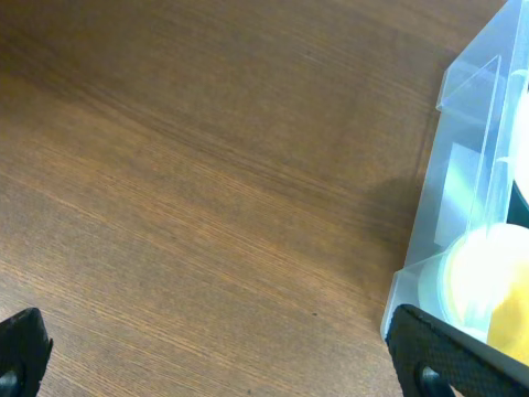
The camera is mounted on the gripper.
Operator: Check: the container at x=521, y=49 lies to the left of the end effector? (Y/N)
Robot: N
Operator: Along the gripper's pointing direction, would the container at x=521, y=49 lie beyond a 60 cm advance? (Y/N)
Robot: N
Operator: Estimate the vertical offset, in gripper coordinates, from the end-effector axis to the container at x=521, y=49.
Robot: up: 5.6 cm
